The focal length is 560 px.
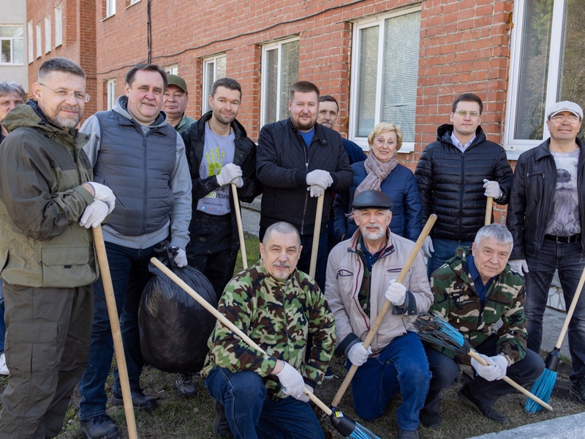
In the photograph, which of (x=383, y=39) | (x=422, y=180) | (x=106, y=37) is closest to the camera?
(x=422, y=180)

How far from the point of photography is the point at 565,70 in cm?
488

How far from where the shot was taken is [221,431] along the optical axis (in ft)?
10.1

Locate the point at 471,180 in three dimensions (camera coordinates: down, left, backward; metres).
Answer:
(-0.28, -1.27, -3.95)

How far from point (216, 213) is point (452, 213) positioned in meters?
1.68

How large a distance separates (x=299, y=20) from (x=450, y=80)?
300cm

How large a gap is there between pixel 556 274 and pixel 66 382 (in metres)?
4.06

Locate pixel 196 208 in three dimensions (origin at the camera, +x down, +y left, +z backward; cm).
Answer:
(-8, 66, -383)

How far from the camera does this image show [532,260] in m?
3.75

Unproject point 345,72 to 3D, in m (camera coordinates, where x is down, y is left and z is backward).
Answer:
(-1.88, -0.68, -7.10)

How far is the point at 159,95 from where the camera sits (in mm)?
3239

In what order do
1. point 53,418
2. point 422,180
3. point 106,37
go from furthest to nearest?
point 106,37, point 422,180, point 53,418

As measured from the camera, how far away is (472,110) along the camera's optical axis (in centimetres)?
392

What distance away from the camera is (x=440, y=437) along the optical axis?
10.4 ft

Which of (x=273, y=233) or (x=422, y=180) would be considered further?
(x=422, y=180)

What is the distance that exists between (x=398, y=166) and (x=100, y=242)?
2.29 metres

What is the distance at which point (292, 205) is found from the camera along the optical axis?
394 cm

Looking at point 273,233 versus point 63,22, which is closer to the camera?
point 273,233

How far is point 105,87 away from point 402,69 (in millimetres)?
12100

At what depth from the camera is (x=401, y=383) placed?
3129 millimetres

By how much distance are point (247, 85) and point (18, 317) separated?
7.22m

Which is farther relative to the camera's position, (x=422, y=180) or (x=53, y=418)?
(x=422, y=180)

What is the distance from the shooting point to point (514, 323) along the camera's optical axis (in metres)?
3.40
